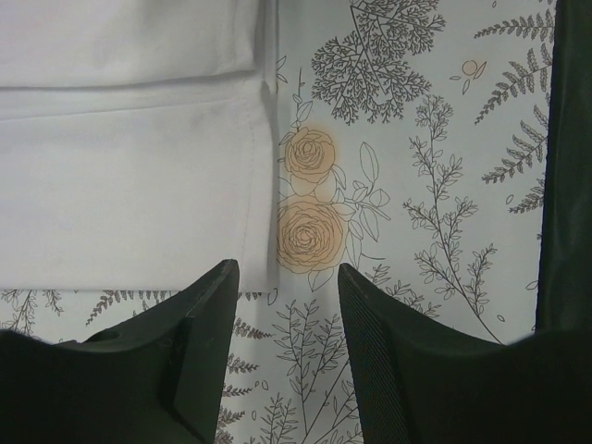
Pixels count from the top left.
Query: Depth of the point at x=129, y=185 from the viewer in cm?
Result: It's about 19.6 centimetres away.
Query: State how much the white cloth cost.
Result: Can't tell from the photo.
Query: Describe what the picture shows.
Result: A folded white cloth lies on a pale surface printed with line-drawn leaves, ferns and two orange-tinted flowers, with two dark gripper fingers at the bottom and a dark green strip along the right edge.
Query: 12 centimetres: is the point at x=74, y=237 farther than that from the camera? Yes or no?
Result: yes
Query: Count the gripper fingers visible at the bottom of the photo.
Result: There are two gripper fingers.
